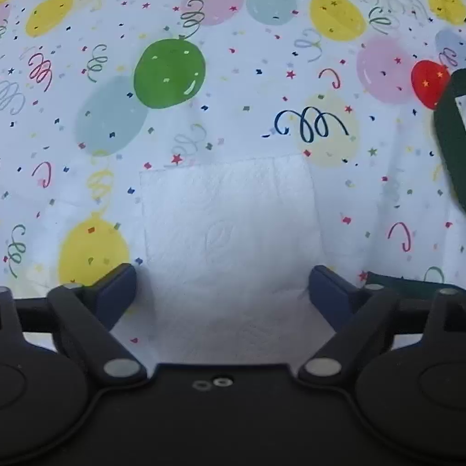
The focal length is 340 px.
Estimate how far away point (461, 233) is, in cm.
15.5
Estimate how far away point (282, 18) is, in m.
0.195
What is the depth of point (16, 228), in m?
0.161
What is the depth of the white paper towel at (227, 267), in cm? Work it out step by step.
Real size: about 8.4 cm
Opposite edges: (146, 276), (323, 257)
Size in the image = sqrt((323 - 146)^2 + (276 - 257)^2) = 178 px
Depth = focal length * real size / size in the image = 340 * 8.4 / 178 = 16.0 cm
